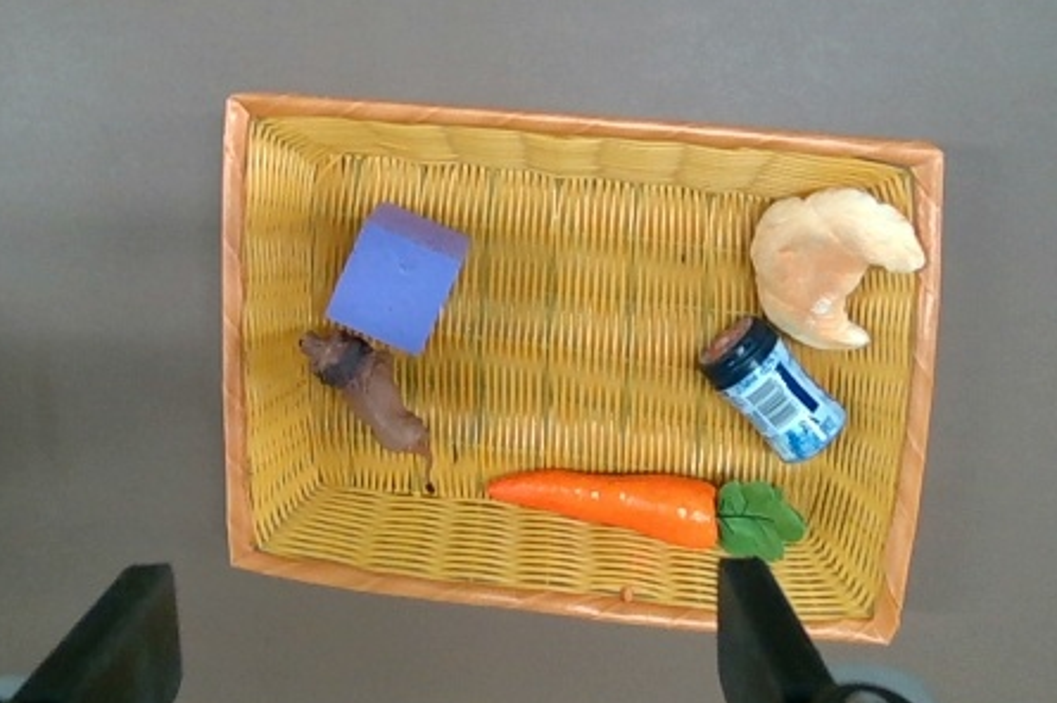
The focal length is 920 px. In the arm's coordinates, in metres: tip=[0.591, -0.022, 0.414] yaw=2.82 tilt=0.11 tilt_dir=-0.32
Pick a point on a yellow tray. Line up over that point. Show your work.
Yellow tray: pixel (580, 155)
Going straight down, the gripper lands at: (563, 258)
Gap right in the image: about 0.012 m
Gap up in the image: about 0.064 m
Image right, in the arm's axes = (cos(yaw), sin(yaw)) = (cos(2.82), sin(2.82)) = (-0.949, 0.316)
Image up, in the arm's axes = (-sin(yaw), cos(yaw)) = (-0.316, -0.949)
Move = gap right * image right + gap up * image up = 0.012 * (-0.949, 0.316) + 0.064 * (-0.316, -0.949) = (-0.032, -0.057) m
New position = tip + move = (0.591, -0.022) + (-0.032, -0.057) = (0.559, -0.079) m
Distance to move = sqrt((-0.032)^2 + (-0.057)^2) = 0.065 m
Already lined up (within 0.02 m)? 0.065 >= 0.02, so no
